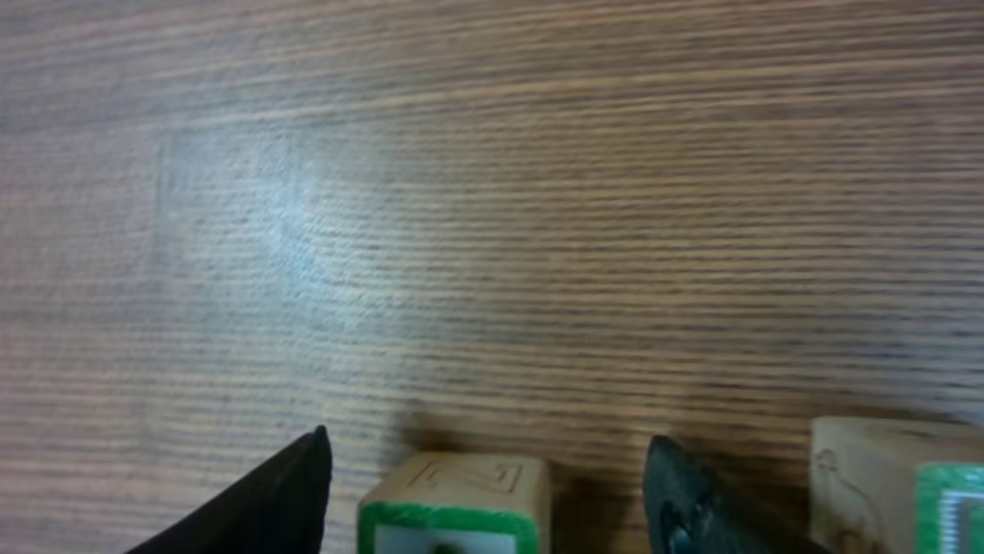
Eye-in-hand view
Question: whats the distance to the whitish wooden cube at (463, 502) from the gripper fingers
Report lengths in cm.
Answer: 1.2

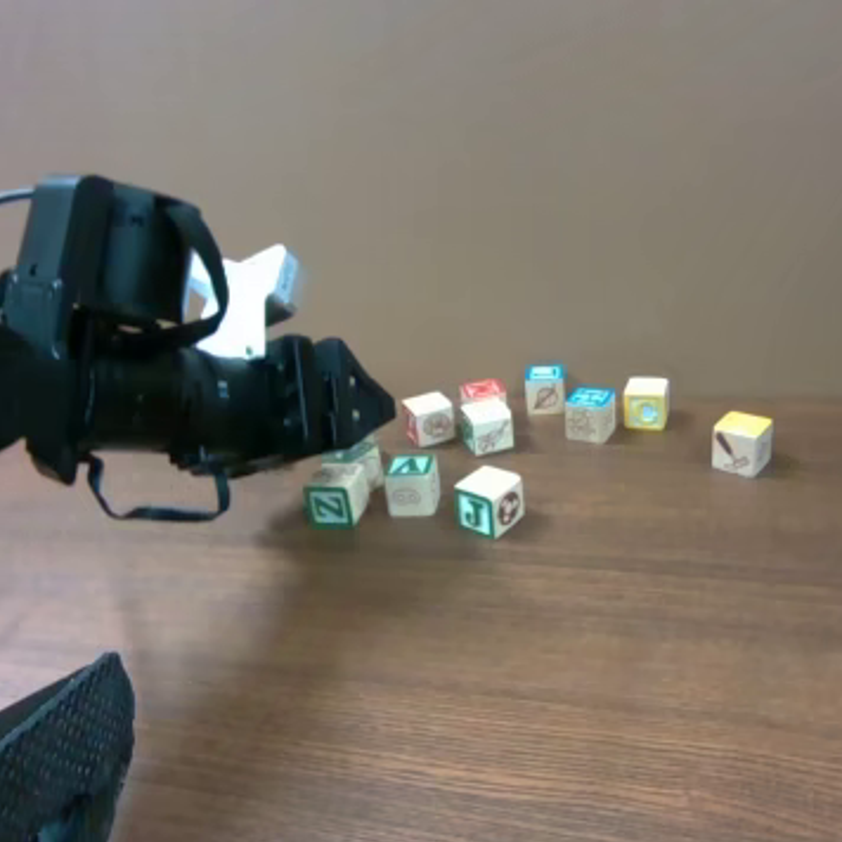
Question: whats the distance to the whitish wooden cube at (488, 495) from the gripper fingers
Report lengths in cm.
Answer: 36.0

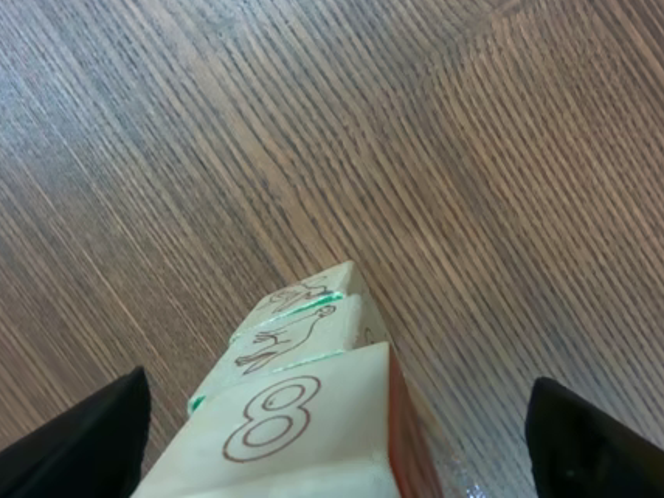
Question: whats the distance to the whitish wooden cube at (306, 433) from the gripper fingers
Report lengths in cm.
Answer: 4.0

